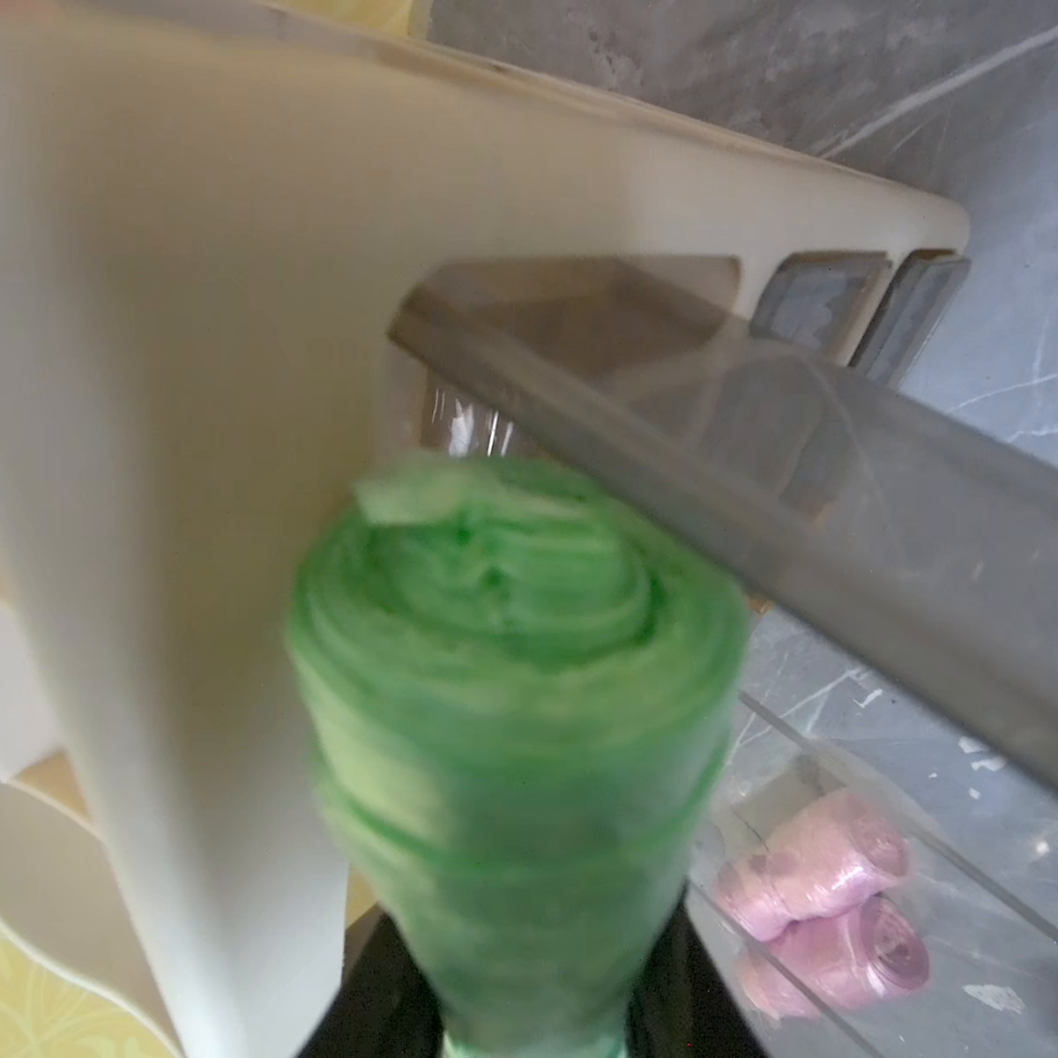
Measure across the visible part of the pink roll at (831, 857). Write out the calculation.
Real span ≈ 9.1 cm
Edge pixels: (737, 920), (888, 820)
Span in the image = √((888 - 737)² + (920 - 820)²) = 181 px
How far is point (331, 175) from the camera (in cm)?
4.8
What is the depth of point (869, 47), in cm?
20.3
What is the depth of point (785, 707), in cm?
29.6
